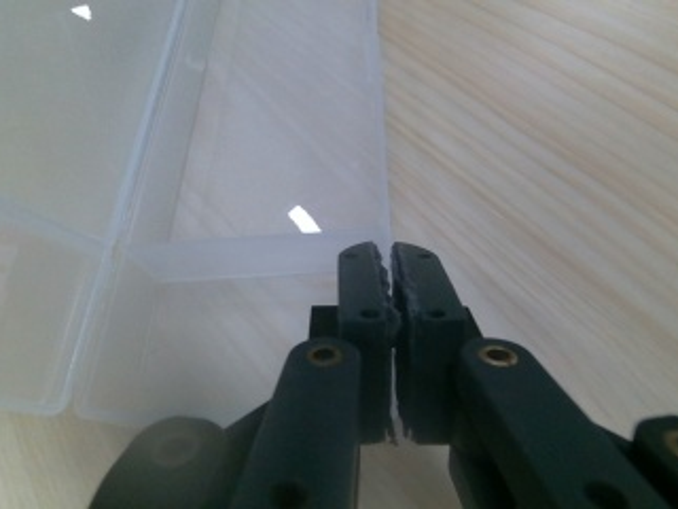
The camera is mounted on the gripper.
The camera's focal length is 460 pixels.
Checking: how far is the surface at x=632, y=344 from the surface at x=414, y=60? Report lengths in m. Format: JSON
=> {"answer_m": 0.120}
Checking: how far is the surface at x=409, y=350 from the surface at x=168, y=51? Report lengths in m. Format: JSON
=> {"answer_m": 0.176}
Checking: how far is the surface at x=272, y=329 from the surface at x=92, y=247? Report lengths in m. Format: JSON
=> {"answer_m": 0.077}
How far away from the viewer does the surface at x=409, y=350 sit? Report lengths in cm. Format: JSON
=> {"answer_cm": 7.6}
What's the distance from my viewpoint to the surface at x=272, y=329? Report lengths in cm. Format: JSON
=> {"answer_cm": 10.8}
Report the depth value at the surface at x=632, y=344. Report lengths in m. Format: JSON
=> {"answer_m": 0.111}
